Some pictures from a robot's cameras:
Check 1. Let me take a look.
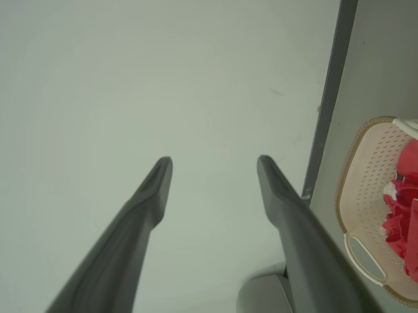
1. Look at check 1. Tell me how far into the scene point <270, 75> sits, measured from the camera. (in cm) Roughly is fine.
54 centimetres.
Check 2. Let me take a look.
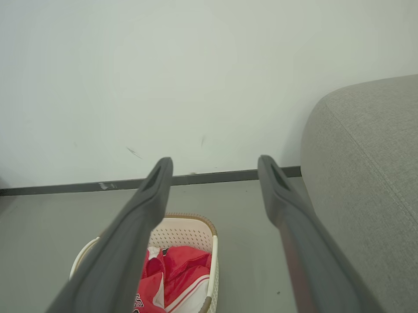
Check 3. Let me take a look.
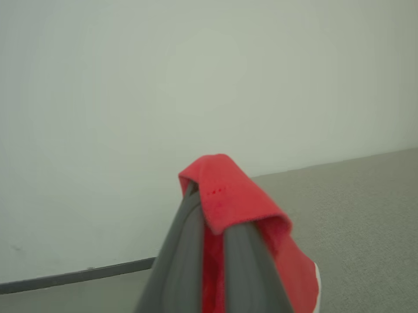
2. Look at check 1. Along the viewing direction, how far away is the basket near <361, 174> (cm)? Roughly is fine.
44 centimetres.
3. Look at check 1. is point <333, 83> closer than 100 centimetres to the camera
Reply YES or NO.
YES.
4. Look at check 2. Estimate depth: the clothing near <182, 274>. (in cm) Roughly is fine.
48 centimetres.
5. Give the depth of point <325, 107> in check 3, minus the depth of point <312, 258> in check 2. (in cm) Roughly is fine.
55 centimetres.
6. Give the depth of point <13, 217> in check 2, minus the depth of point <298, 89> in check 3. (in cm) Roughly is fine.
24 centimetres.
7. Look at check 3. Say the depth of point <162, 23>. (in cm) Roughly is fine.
46 centimetres.
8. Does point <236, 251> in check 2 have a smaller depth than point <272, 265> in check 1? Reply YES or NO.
YES.
